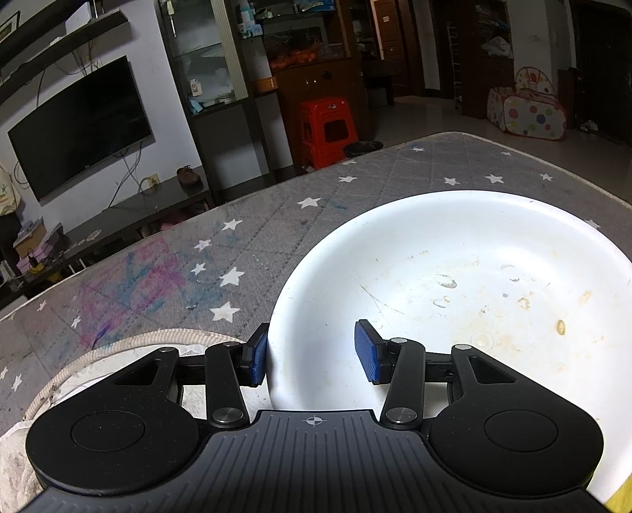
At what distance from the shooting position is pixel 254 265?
23.6 centimetres

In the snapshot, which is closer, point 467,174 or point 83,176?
point 467,174

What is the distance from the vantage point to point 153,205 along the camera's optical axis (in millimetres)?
1462

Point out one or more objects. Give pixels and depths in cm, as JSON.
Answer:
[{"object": "white bowl", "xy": [466, 284], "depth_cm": 16.1}, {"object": "grey star-print mat", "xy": [245, 245], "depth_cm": 26.4}]

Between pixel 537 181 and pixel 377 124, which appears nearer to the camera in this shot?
pixel 537 181

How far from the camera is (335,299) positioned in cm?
16.3

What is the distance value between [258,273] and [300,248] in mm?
41

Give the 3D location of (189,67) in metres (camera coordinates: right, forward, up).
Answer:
(-0.674, 1.234, 1.037)

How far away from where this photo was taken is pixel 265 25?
63.60 inches

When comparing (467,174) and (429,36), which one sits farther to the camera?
(429,36)

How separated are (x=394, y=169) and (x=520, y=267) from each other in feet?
0.717

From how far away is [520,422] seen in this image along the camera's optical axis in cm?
4.7

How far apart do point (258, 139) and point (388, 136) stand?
1375 mm

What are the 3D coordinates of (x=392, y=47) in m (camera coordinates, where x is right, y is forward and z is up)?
(1.313, 3.873, 3.558)

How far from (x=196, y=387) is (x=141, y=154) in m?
1.950

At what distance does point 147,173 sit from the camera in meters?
1.683

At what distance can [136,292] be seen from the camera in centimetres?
23.9

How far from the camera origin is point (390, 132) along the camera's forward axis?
8.372 feet
